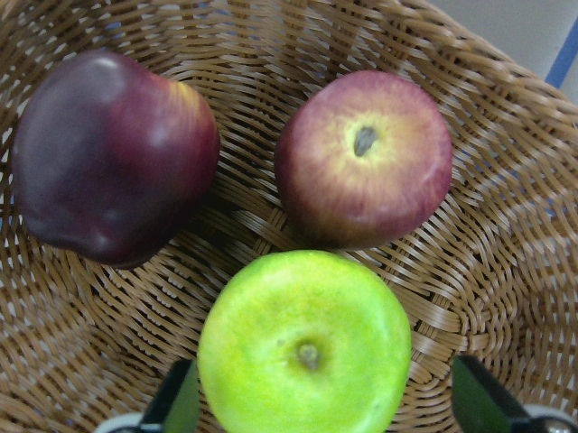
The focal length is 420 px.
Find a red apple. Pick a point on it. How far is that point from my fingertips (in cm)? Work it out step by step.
Where the fingertips would meet: at (321, 367), depth ≈ 16.0 cm
Red apple: at (364, 149), depth ≈ 15.4 cm
Ahead = object depth − fingertip depth = 15.4 − 16.0 = -0.6 cm
Right of the fingertips ≈ 1.5 cm
Down from the fingertips ≈ -8.2 cm
Distance = √(ahead² + right² + down²) = √((-0.6)² + 1.5² + (-8.2)²) = 8.4 cm
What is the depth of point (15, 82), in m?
0.186
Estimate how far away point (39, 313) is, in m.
0.199
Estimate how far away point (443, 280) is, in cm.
23.0
